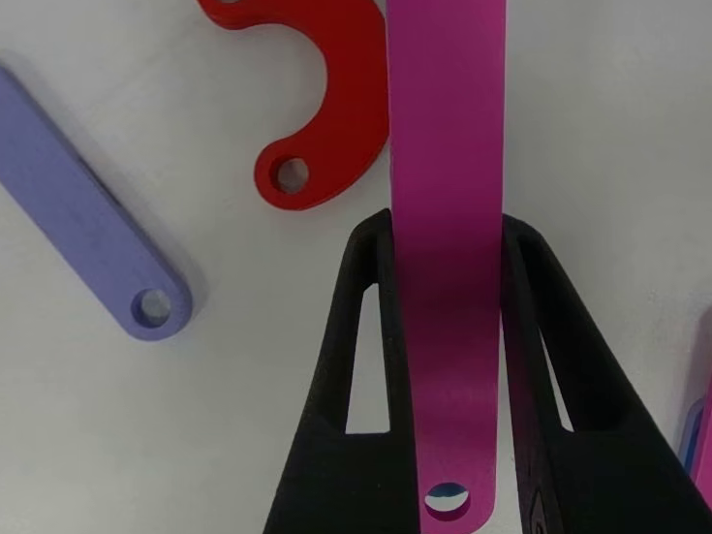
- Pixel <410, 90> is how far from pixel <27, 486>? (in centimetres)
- 15.1 centimetres.
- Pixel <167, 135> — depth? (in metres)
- 0.170 metres.
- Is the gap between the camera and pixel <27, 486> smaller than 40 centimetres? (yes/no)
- Yes.
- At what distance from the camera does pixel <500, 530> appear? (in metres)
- 0.168 metres.
